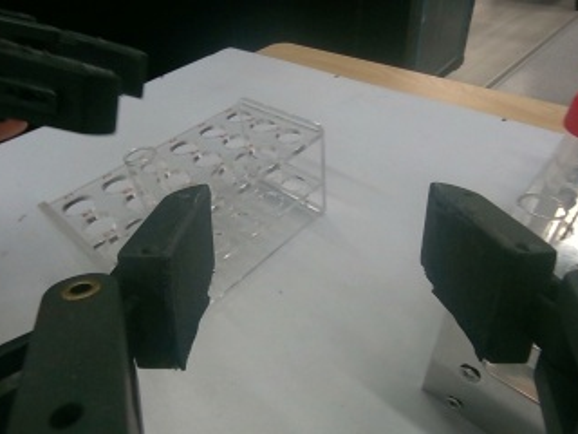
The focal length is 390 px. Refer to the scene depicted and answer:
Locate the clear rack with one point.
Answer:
[270, 170]

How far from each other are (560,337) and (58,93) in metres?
0.159

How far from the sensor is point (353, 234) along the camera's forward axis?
0.280m

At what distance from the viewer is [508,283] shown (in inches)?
2.77

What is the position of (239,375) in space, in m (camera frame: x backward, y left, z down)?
(-0.209, 0.026, 0.084)

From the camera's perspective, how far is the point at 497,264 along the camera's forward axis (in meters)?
0.072

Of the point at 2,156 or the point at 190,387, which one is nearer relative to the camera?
the point at 190,387

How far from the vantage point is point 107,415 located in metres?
0.045

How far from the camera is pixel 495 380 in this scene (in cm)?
15.4

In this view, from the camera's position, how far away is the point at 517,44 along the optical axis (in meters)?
2.332

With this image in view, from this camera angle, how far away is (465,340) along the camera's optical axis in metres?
0.154

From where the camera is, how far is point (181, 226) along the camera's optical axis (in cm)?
7.8

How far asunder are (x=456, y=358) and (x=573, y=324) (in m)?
0.114

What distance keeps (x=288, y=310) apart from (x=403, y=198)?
5.19 inches

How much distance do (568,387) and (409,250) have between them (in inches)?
8.00

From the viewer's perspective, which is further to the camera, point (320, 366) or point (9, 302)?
point (9, 302)

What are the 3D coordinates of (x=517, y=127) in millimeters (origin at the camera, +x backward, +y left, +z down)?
(-365, -214, -84)

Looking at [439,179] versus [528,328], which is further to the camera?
[439,179]
